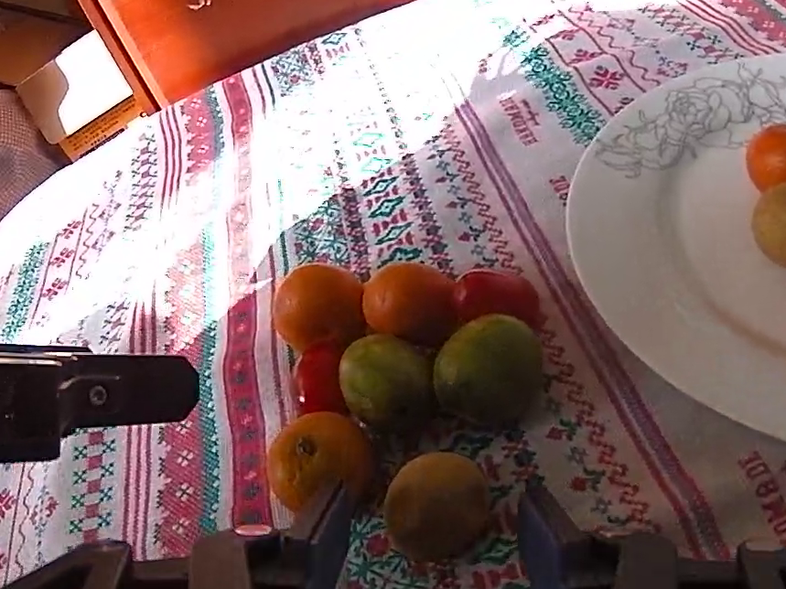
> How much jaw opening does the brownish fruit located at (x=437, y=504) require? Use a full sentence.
The width across the brownish fruit located at (x=437, y=504) works out to 1.0 inches.
